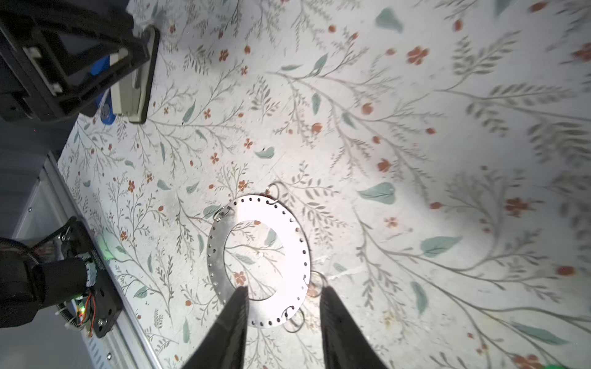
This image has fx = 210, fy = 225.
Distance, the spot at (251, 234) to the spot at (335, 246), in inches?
approx. 3.9 inches

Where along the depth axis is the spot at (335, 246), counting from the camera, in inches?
approx. 8.4 inches

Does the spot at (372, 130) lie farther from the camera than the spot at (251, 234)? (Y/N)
N

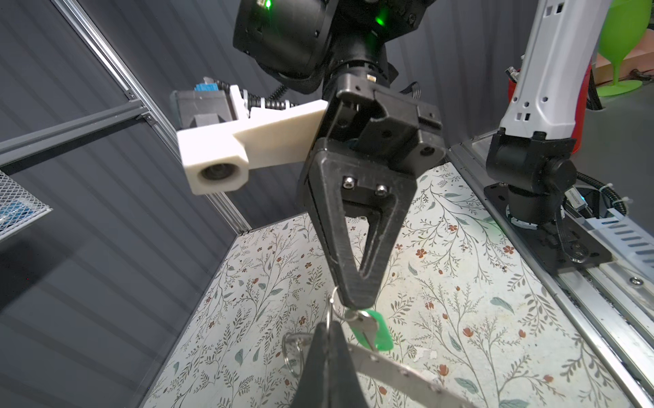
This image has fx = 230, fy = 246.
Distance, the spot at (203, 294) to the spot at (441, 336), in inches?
approx. 24.1 inches

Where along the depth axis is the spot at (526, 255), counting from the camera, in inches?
approx. 13.4 inches

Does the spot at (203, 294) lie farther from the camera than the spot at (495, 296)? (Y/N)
Y

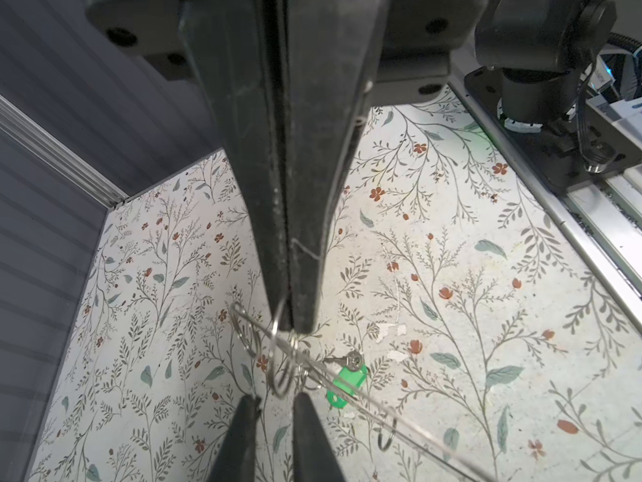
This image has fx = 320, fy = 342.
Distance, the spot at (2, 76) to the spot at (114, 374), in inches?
approx. 21.3 inches

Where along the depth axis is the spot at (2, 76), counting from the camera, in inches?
approx. 19.5 inches

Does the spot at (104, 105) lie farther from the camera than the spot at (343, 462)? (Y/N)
Y

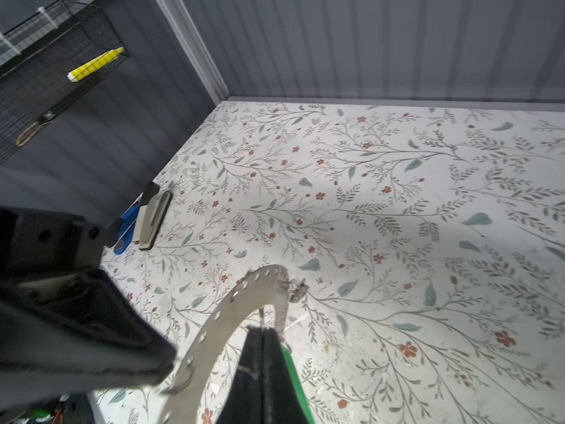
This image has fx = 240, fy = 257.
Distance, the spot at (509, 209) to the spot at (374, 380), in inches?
approx. 10.3 inches

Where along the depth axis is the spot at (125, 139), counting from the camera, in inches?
approx. 25.0 inches

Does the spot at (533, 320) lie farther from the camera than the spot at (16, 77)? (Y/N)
N

